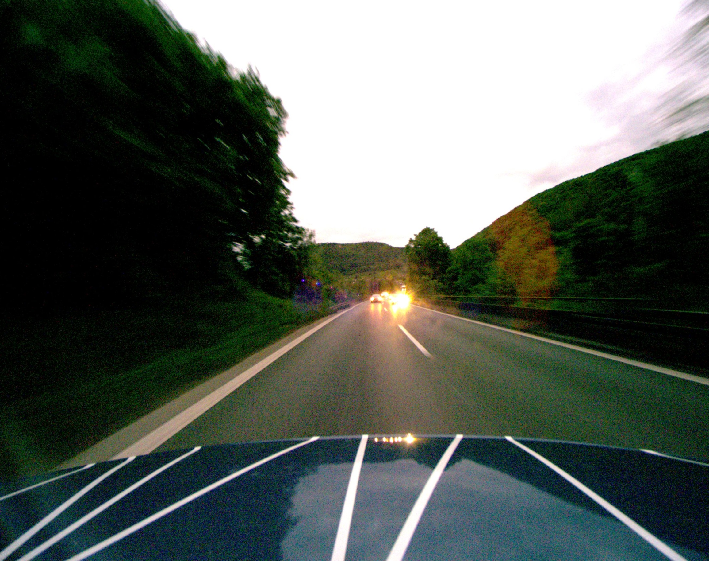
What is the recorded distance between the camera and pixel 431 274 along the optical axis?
6469 cm

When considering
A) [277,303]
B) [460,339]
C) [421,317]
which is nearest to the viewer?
[460,339]

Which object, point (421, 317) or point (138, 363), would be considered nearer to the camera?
point (138, 363)

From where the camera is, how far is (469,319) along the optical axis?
14887 millimetres

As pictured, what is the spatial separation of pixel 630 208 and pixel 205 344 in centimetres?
5798

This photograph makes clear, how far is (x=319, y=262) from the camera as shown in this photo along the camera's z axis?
129 feet

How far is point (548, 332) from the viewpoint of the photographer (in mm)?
8326

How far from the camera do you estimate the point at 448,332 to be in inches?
416

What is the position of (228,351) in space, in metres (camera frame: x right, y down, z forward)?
(-3.48, 1.96, 7.79)

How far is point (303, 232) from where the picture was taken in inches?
1534

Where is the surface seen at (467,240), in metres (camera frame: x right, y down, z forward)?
(19.56, -6.93, 48.09)

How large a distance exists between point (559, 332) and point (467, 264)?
141ft

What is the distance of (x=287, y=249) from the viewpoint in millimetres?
38517

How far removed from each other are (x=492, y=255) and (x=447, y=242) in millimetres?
19864

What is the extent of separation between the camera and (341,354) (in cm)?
747

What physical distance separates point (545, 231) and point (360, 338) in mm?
46831

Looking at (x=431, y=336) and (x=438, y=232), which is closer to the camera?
(x=431, y=336)

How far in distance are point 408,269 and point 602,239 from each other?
38.3m

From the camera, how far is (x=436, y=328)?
38.8ft

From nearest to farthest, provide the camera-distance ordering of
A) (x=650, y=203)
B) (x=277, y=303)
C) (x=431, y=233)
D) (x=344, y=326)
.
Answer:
1. (x=344, y=326)
2. (x=277, y=303)
3. (x=650, y=203)
4. (x=431, y=233)

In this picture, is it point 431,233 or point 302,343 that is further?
point 431,233

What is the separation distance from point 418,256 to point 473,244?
22120 mm

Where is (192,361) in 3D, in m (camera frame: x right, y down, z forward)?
(-3.78, 1.89, 6.60)
